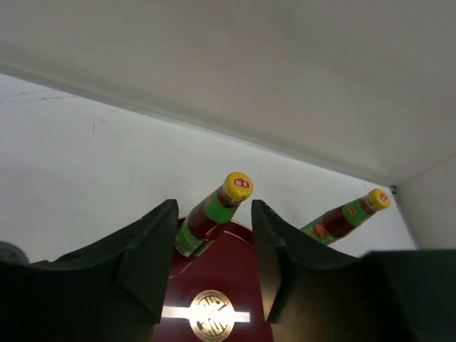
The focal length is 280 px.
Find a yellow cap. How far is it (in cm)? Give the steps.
Position in the image: (238, 185)
Edges: (227, 176), (248, 196)
Span in pixels = √((248 - 227)² + (196 - 176)²) = 29 px
Actual span ≈ 3.2 cm
Depth = focal length × actual span / span in pixels = 280 × 3.2 / 29 = 30.9 cm
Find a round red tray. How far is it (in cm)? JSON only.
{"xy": [212, 298], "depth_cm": 41.6}
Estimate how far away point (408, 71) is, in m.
0.519
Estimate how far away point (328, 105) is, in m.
0.590
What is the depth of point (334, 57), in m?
0.495
